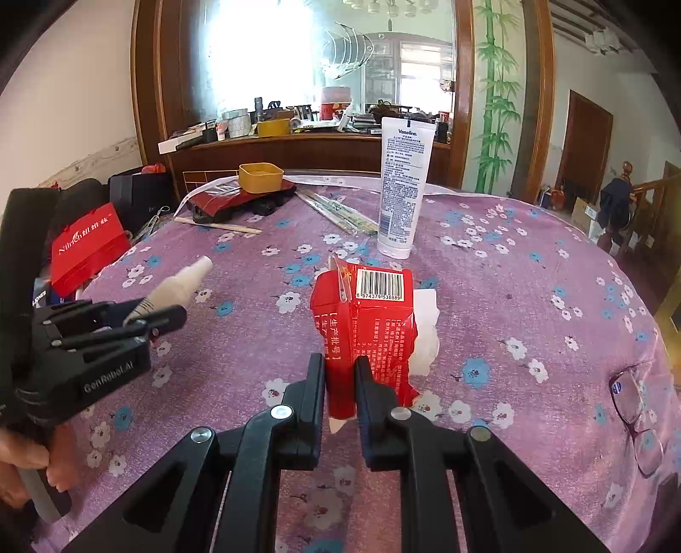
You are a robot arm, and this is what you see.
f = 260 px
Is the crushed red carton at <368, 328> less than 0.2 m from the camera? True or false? True.
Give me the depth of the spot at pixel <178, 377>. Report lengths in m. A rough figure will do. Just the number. 0.18
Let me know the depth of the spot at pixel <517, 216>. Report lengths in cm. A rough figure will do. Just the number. 42
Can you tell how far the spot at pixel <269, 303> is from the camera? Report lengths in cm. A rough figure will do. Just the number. 24
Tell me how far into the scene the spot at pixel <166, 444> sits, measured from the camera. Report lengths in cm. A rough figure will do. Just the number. 13
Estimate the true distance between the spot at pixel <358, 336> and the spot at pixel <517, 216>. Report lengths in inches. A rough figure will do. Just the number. 20
